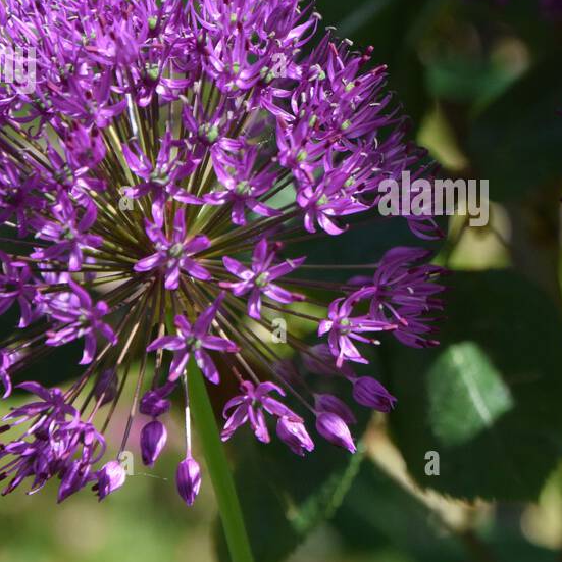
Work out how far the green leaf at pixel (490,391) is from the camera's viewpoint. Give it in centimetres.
39.6

